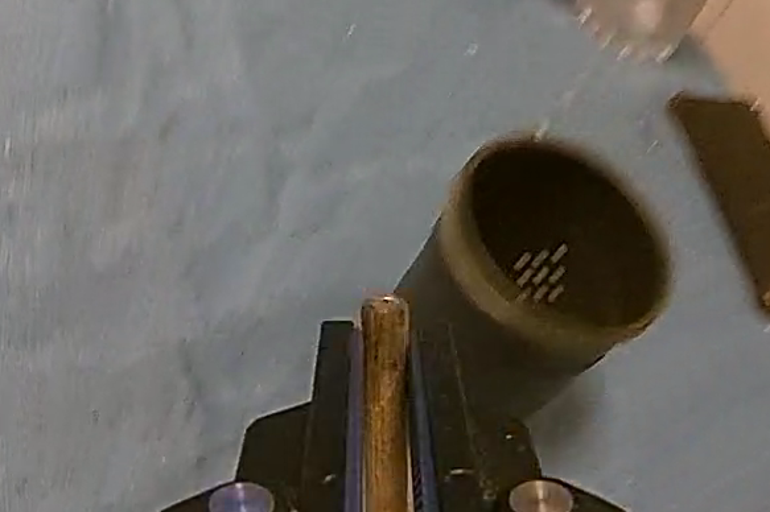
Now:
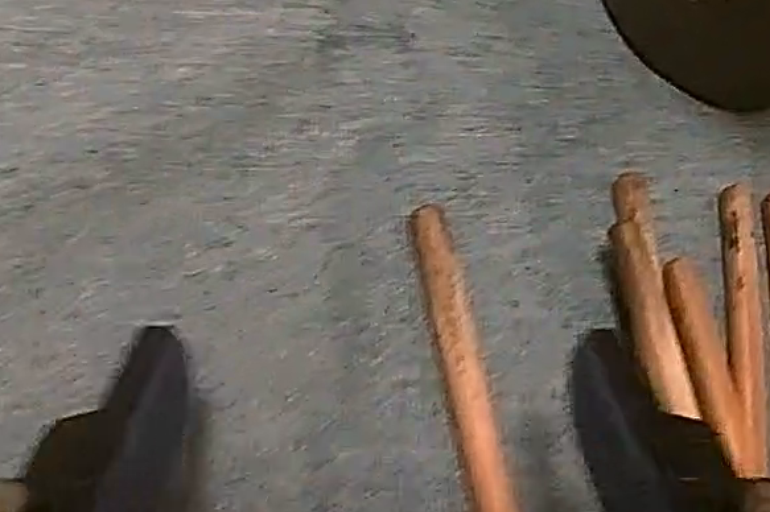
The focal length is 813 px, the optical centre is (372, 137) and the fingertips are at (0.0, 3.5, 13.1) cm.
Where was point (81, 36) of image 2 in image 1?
[45, 475]
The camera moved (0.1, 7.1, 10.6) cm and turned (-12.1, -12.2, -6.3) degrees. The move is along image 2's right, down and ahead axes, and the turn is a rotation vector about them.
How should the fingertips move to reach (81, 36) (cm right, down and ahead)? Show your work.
Match in image 1: (45, 475)
Lens distortion: too large to triangulate
Estimated depth ≈ 16.9 cm
Right of the camera ≈ -6.4 cm
Down from the camera ≈ -2.2 cm
From the fingertips = (right, down, depth) − fingertips = (-6.4, -2.2, 16.9) − (0.0, 3.5, 13.1) = (-6.4, -5.7, 3.8) cm
Between the fingers? no
